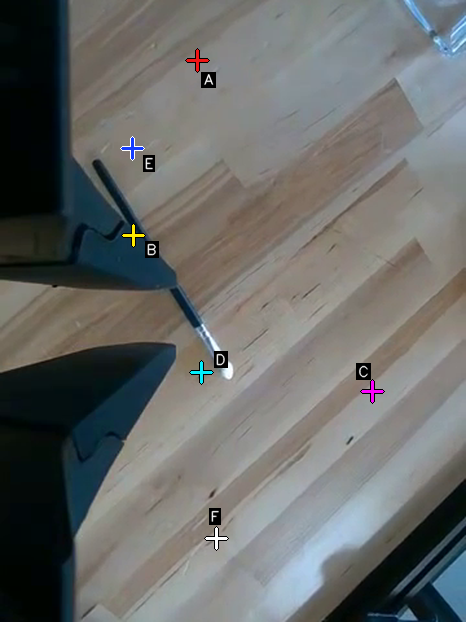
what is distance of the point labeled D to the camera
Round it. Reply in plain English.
25 cm.
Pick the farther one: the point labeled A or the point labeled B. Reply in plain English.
That would be the point labeled A.
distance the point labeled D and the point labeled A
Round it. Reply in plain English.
It's about 18 cm.
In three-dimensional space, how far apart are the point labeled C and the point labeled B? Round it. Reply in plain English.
25 cm or so.
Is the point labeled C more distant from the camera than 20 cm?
Yes
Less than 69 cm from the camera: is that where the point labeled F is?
Yes
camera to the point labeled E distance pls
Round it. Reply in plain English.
Maybe 22 cm.
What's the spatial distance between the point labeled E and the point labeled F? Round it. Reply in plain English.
They're about 25 cm apart.
